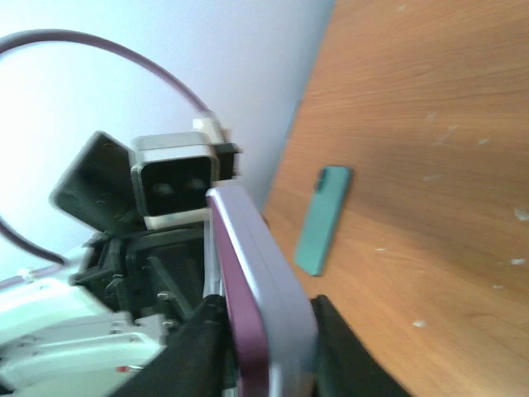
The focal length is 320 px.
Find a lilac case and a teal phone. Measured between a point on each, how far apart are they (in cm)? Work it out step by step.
Lilac case: at (273, 320), depth ≈ 6.8 cm
Teal phone: at (333, 182), depth ≈ 43.0 cm
Offset in the image plane ≈ 10.1 cm
Depth offset = 43.0 − 6.8 = 36.2 cm
Straight-line distance = √(offset in the image plane² + depth offset²) = √(10.1² + 36.2²) = 37.6 cm
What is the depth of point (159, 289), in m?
0.189
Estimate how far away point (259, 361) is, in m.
0.068
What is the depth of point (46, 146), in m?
0.592
